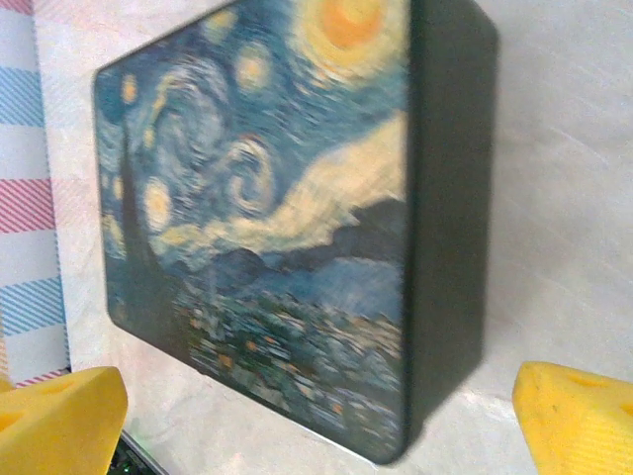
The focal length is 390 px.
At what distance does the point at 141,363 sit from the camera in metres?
0.470

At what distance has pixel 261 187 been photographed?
0.525 feet

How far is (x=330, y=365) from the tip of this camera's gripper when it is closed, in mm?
56

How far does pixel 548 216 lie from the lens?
16.8 cm

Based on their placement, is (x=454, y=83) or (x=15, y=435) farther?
(x=454, y=83)

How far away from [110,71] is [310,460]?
30.2 cm

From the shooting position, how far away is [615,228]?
6.02 inches

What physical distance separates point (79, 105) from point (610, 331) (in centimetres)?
58.8

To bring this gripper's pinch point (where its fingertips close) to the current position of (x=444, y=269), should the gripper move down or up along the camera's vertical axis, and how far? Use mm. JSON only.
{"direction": "up", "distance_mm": 24}

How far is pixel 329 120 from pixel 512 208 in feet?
0.329

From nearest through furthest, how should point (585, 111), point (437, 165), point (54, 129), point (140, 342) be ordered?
point (437, 165) < point (585, 111) < point (140, 342) < point (54, 129)

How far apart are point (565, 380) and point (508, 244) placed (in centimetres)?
11.3

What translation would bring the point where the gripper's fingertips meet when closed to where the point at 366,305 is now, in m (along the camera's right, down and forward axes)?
(0.017, -0.013, 0.039)

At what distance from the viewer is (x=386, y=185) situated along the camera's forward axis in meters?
0.121

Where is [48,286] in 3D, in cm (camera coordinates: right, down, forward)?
(-46.9, 8.5, 68.7)

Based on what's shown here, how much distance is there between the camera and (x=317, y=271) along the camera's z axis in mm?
145

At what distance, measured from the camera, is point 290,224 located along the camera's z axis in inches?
5.96

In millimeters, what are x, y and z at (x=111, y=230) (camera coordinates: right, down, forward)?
(-139, -6, 269)

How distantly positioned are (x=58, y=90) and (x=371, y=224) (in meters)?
0.601

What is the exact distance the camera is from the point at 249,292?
0.569 ft

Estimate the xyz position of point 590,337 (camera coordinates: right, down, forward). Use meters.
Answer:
(0.118, 0.042, 0.163)

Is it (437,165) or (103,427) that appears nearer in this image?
(103,427)

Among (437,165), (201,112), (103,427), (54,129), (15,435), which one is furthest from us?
(54,129)

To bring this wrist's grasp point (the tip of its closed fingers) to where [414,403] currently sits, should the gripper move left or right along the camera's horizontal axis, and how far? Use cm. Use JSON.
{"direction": "right", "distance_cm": 3.3}

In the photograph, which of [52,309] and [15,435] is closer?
[15,435]

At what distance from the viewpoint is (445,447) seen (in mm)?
214

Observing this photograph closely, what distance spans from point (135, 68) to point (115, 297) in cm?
15.5
